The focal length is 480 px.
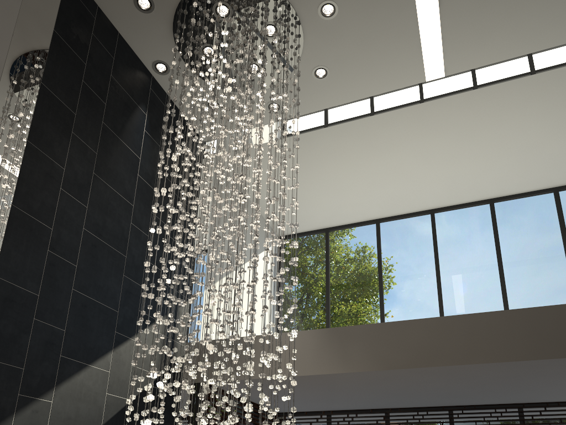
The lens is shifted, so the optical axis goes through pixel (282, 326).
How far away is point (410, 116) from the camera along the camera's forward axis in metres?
5.73

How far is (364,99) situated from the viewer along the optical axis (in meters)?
5.51

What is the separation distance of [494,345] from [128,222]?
3.65m

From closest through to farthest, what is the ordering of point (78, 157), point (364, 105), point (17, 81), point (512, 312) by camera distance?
point (17, 81), point (78, 157), point (512, 312), point (364, 105)

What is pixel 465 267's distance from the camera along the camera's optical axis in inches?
280

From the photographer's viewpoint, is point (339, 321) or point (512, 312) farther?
point (339, 321)

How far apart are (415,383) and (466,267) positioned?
272cm

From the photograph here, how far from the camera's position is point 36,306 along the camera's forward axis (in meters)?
3.51

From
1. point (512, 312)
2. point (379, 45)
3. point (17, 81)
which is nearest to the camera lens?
point (17, 81)

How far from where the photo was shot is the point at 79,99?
414cm

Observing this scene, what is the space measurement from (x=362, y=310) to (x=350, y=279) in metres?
0.58

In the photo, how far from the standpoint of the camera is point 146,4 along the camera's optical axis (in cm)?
453

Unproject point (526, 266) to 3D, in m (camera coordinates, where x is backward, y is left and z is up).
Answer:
(-6.80, -3.47, 0.86)

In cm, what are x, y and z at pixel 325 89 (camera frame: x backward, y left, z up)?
(-538, -48, 267)

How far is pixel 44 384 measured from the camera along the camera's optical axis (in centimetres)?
350

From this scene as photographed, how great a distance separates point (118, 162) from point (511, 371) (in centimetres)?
428

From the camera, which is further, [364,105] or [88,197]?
[364,105]

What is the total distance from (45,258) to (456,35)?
4374mm

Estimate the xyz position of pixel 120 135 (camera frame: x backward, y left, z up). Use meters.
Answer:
(-4.62, 1.57, 1.86)

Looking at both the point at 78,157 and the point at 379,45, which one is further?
the point at 379,45

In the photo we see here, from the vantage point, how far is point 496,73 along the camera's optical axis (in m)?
5.13

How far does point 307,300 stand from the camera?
7.92 metres

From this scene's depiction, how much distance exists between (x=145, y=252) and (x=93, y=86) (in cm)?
154
